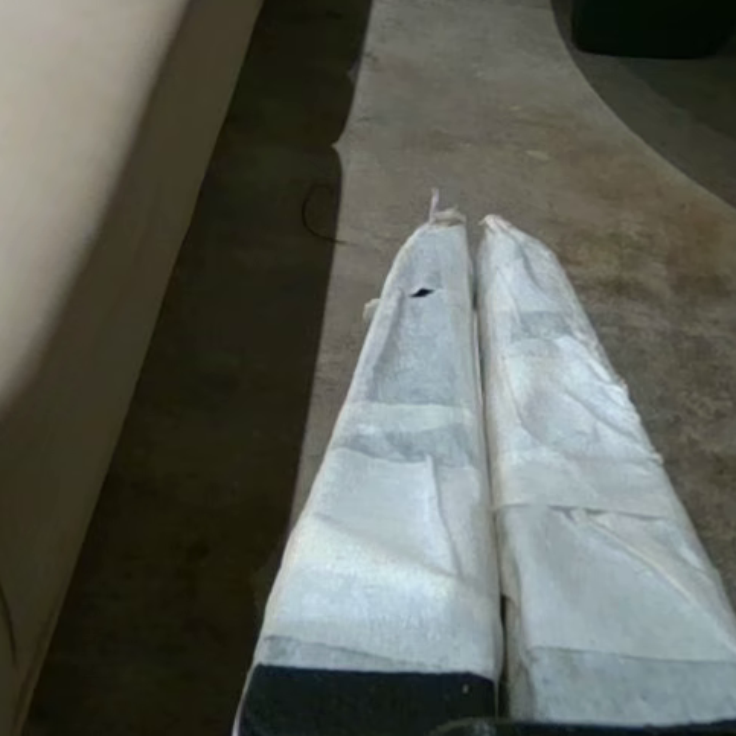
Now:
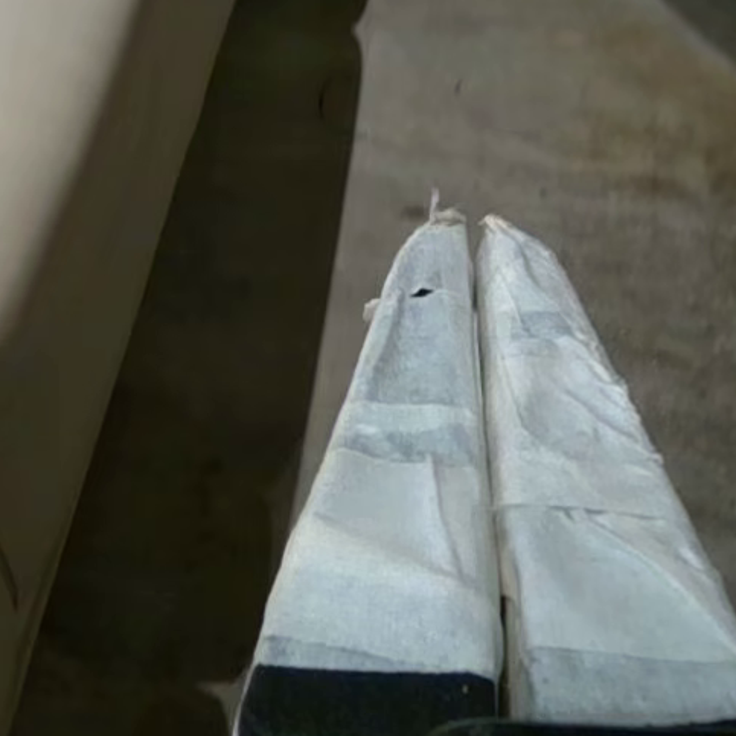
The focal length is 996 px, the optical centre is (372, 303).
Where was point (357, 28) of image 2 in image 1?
[337, 144]
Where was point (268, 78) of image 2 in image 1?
[254, 189]
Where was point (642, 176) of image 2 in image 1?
[607, 279]
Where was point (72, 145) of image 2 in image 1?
[88, 218]
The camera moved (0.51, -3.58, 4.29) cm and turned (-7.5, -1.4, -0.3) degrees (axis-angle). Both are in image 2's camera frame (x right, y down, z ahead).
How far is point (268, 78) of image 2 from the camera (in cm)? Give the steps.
Match in image 1: (254, 189)
Lens distortion: small
With the camera's turn undone = (254, 189) rotated by (7.5, 1.4, 0.3) degrees = (277, 54)
Disparity in y = 54 − 78 = -24 px
Pixels from centre = 54 − 303 = -249 px
Depth = (focal length × move down − pixels from centre × move ahead) ÷ disparity = (996 × (-3.58) − (-249) × 4.29) ÷ (-24) = (-3565.68 − (-1068.21)) ÷ (-24) = -2497.47 ÷ (-24) = 104.1 cm
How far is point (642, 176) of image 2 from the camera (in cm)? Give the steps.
Match in image 1: (607, 279)
Lens distortion: small
With the camera's turn undone = (607, 279) rotated by (7.5, 1.4, 0.3) degrees = (636, 148)
Disparity in y = 148 − 176 = -28 px
Pixels from centre = 148 − 303 = -155 px
Depth = (focal length × move down − pixels from centre × move ahead) ÷ disparity = (996 × (-3.58) − (-155) × 4.29) ÷ (-28) = (-3565.68 − (-664.95)) ÷ (-28) = -2900.73 ÷ (-28) = 103.6 cm
